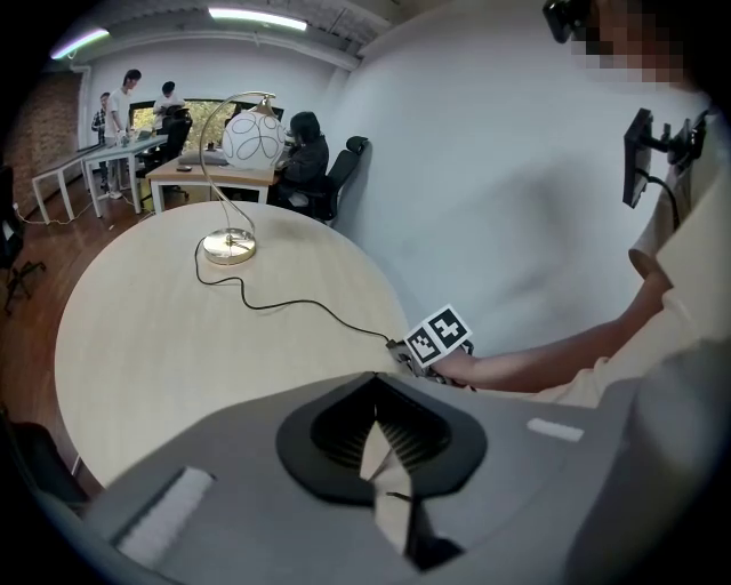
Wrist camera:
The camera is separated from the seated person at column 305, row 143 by 1081 mm.
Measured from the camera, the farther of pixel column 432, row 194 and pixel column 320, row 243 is pixel column 432, row 194.
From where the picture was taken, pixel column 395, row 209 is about 1035 mm away.
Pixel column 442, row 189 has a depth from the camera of 747 mm.
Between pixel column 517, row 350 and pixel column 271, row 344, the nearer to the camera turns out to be pixel column 271, row 344.
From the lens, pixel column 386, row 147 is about 1097 mm away.
